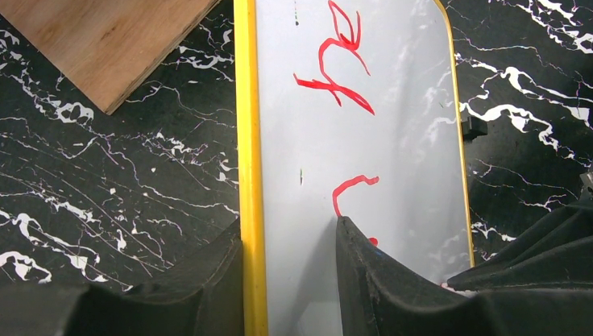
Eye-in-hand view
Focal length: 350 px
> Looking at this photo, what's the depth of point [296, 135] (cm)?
about 13.3 cm
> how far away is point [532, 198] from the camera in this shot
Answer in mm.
about 339 mm
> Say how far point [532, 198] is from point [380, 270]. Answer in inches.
about 13.1 in
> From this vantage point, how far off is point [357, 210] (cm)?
about 16.0 cm
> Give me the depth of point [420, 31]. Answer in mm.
about 261 mm
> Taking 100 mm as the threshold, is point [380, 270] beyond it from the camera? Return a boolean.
false
